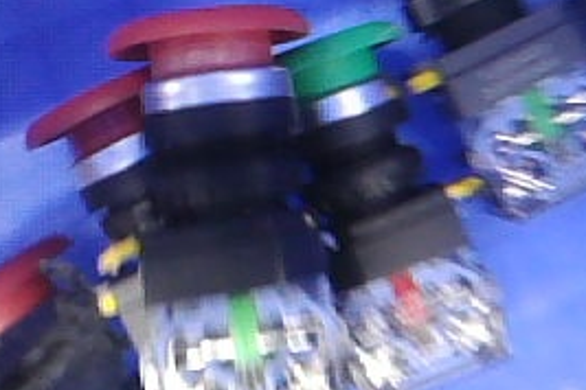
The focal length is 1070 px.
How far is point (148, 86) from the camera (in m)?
0.201
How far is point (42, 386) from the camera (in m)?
0.090
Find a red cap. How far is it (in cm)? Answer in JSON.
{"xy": [229, 36], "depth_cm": 19.9}
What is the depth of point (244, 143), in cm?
20.0
